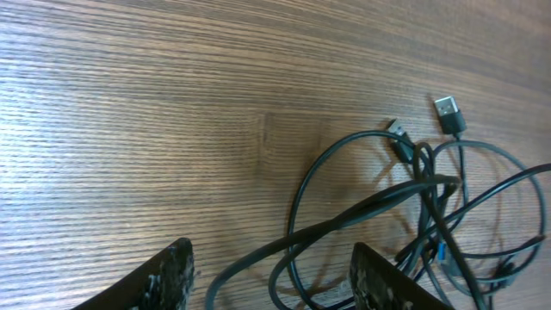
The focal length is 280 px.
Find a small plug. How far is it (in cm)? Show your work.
Location: (450, 116)
Edges: (445, 97), (456, 135)
Size in pixels = sqrt((456 - 445)^2 + (135 - 97)^2) = 40 px
Real size ≈ 3.1 cm
Depth = focal length * real size / size in pixels = 280 * 3.1 / 40 = 21.7 cm
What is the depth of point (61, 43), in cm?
11.8
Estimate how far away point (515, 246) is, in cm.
27.2
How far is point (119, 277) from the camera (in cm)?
13.1
